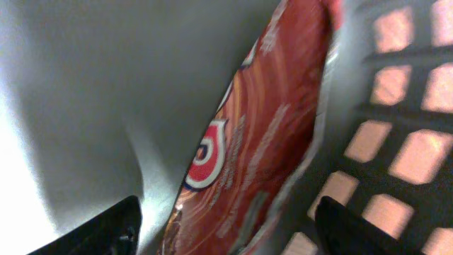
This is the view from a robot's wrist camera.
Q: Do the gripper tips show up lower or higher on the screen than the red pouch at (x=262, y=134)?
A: The gripper tips are lower in the image.
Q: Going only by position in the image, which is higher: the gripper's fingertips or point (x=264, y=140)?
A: Point (x=264, y=140) is higher in the image.
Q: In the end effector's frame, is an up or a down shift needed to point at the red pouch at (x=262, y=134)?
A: In gripper coordinates, the vertical direction toward the red pouch at (x=262, y=134) is up.
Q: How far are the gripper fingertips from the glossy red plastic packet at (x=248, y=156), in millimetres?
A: The fingertips are 24 millimetres from the glossy red plastic packet at (x=248, y=156).
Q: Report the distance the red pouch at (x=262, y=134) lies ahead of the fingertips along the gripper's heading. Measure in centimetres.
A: 2 centimetres.
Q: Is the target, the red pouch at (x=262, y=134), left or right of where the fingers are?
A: right
